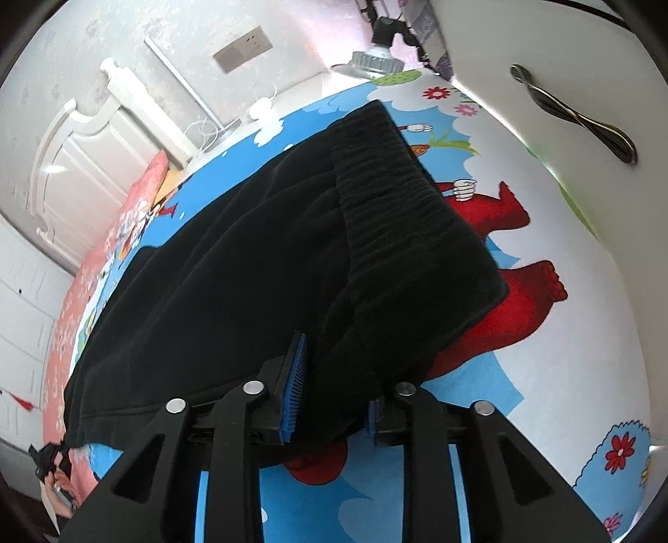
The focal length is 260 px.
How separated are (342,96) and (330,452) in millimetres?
433

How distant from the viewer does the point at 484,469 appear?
0.145 ft

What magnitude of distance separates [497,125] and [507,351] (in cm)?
20.7

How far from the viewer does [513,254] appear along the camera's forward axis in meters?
0.124

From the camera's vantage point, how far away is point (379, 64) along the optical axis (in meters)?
0.362

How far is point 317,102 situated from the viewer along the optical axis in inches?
14.03

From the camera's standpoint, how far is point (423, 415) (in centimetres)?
6.6

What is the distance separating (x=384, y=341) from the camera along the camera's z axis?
0.104 meters

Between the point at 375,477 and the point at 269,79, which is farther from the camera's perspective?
the point at 269,79

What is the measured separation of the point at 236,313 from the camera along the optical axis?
15.5 cm

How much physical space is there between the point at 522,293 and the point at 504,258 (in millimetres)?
24

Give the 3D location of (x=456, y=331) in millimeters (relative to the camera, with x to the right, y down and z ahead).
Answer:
(52, 23, 99)

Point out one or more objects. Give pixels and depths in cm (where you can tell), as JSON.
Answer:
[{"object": "cartoon play mat", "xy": [542, 292], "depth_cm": 10.7}, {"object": "wall switch plate", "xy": [242, 48]}, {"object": "black pants", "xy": [259, 267], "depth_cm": 15.9}]

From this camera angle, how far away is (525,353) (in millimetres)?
100

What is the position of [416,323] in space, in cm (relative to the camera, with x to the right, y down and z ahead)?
(3.5, 2.0, 10.4)

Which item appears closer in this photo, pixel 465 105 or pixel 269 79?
pixel 465 105

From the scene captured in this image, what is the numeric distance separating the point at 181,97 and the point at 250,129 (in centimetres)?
39.7
